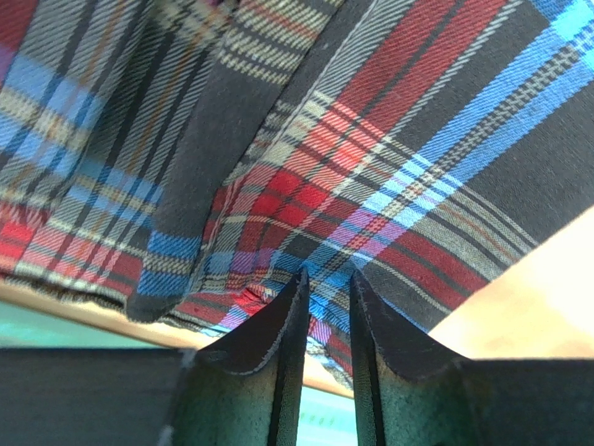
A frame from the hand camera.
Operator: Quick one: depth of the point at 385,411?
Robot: 5.8 centimetres
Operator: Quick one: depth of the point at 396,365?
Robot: 6.3 centimetres
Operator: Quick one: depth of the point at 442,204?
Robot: 13.1 centimetres
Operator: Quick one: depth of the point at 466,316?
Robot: 18.0 centimetres
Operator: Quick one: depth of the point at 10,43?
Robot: 9.3 centimetres
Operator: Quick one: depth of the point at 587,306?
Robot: 18.4 centimetres
